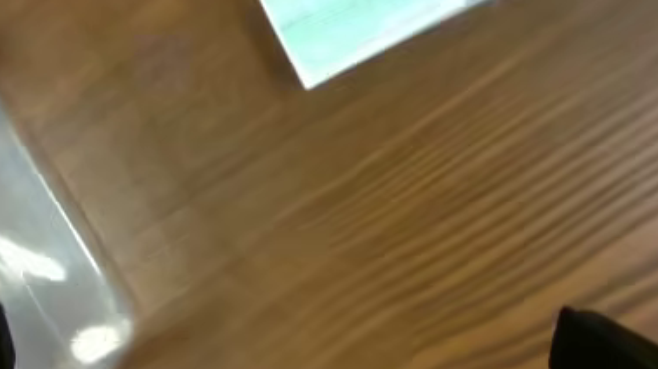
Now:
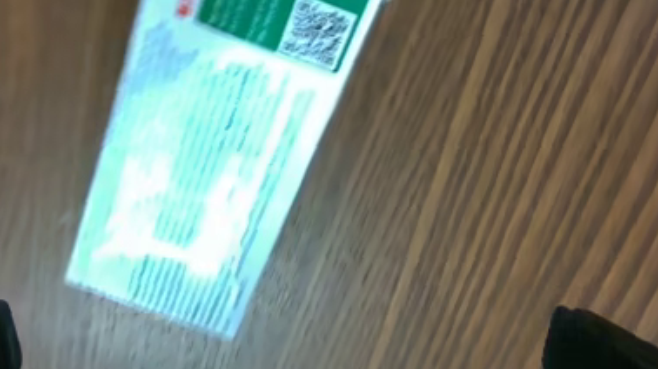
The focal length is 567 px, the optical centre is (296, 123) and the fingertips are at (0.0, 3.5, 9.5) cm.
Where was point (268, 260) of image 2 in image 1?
[367, 58]
